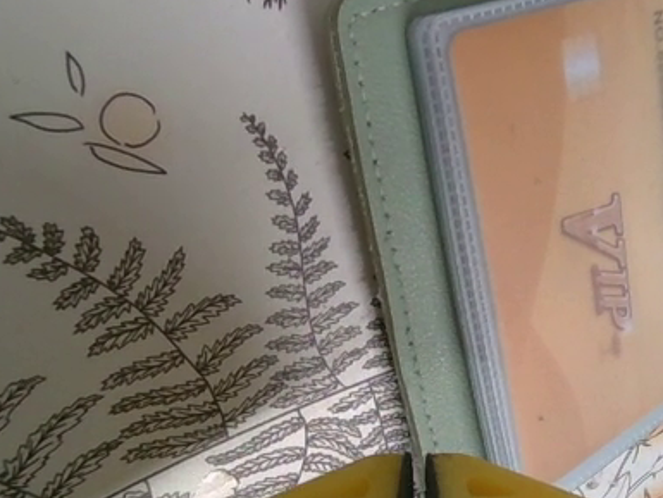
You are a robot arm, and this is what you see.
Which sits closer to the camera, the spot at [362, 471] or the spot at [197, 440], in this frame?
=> The spot at [362, 471].
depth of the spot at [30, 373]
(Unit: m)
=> It's roughly 0.094 m from the lens.
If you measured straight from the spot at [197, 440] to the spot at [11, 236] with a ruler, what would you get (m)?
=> Just about 0.041 m.
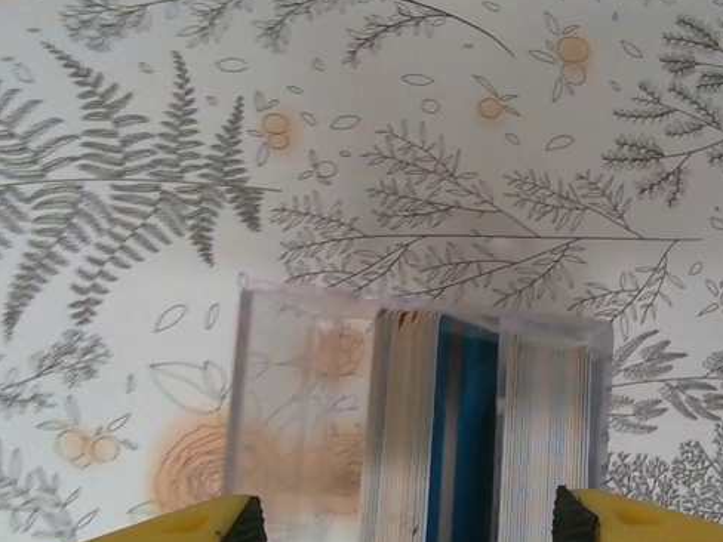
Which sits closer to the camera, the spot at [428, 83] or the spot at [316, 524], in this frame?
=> The spot at [316, 524].
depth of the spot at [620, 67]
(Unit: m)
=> It's roughly 0.223 m from the lens.
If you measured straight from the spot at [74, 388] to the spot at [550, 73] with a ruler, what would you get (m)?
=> Just about 0.203 m.
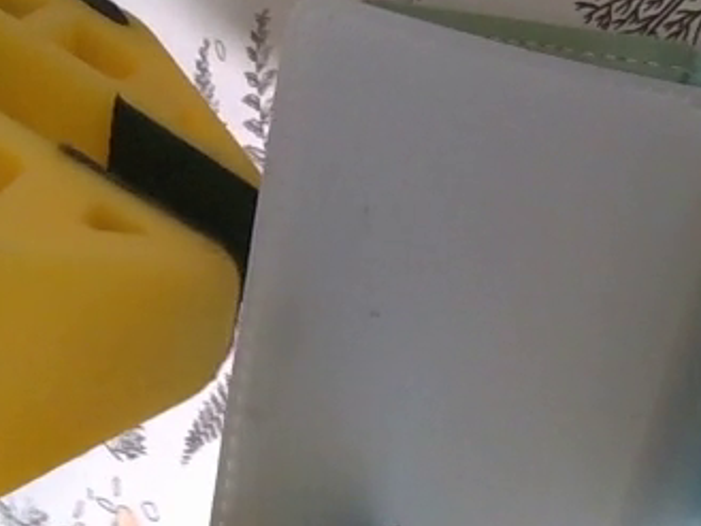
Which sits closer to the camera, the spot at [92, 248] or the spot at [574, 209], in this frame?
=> The spot at [92, 248].
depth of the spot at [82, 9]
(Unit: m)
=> It's roughly 0.101 m from the lens.
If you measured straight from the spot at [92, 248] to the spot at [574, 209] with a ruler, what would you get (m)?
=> Just about 0.052 m.
